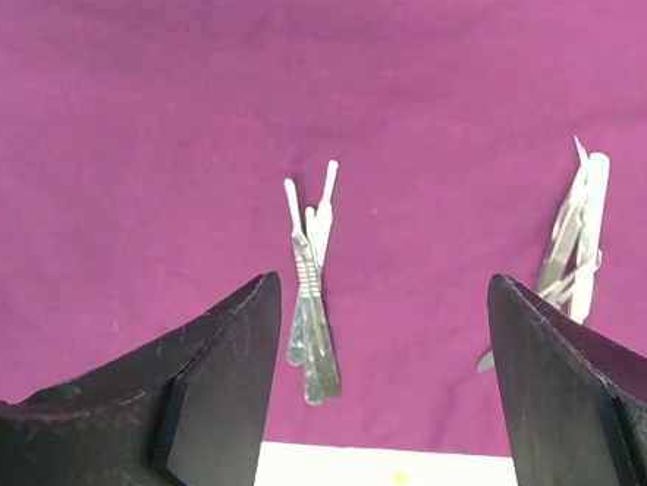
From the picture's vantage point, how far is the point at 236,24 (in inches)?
10.51

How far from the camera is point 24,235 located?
337mm

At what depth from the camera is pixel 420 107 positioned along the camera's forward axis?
266 millimetres

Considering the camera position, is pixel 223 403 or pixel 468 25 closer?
pixel 223 403

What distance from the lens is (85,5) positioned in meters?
0.277

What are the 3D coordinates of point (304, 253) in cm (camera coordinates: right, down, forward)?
(-0.9, 0.5, 30.5)

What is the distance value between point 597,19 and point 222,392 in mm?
227

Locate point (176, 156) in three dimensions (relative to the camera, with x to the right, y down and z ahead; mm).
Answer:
(-73, -44, 300)

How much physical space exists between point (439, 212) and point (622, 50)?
0.112 m

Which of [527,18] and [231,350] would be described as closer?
[231,350]

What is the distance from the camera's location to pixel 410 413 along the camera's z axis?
339 mm

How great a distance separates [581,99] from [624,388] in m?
0.211

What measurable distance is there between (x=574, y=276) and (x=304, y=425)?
0.183m

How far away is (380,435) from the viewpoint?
13.78 inches

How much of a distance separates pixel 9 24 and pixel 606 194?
0.299 metres

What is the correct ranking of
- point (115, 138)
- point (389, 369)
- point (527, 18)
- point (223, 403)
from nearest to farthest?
point (223, 403)
point (527, 18)
point (115, 138)
point (389, 369)

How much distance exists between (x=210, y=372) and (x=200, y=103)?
0.707 ft

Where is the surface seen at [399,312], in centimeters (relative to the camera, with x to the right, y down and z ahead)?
(4.2, 3.7, 31.3)

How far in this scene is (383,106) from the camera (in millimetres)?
269

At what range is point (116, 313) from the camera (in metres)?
0.348

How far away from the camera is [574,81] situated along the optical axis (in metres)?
0.247

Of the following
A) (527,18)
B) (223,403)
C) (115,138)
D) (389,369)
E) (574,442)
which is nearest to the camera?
(574,442)

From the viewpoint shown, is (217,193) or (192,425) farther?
(217,193)
